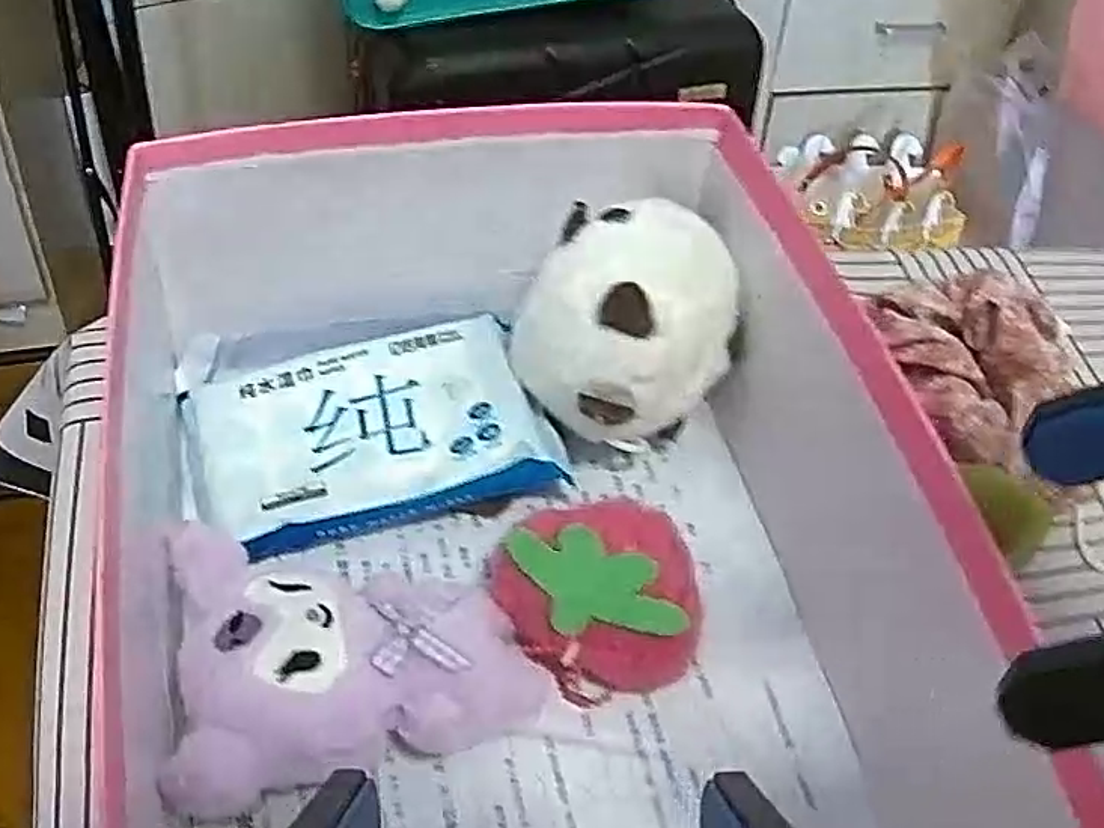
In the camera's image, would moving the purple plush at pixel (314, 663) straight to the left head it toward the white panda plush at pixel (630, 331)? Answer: no
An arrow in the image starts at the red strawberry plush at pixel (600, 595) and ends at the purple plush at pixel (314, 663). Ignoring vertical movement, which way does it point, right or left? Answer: left
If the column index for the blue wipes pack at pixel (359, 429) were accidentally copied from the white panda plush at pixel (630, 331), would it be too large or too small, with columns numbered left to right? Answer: too large
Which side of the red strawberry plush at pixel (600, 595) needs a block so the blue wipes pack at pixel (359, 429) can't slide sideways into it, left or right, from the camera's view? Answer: left
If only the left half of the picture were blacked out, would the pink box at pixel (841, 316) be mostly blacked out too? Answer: no
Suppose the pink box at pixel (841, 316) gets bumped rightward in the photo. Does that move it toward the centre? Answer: no
